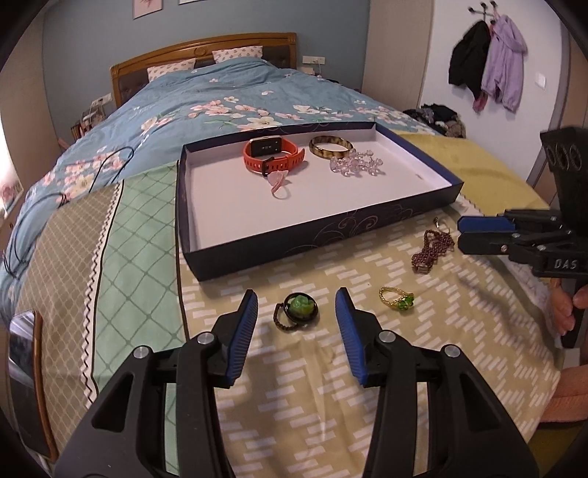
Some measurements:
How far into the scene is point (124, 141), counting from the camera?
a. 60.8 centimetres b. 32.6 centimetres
a.
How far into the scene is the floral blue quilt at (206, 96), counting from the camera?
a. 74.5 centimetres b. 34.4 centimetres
a.
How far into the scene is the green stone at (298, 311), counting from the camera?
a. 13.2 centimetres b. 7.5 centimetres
a.
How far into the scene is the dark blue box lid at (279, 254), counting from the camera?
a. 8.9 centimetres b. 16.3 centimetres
b.
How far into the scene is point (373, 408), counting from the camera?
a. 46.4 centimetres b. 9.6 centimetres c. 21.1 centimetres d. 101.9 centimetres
b.
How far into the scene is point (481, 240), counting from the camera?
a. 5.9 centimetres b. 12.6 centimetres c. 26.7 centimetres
b.
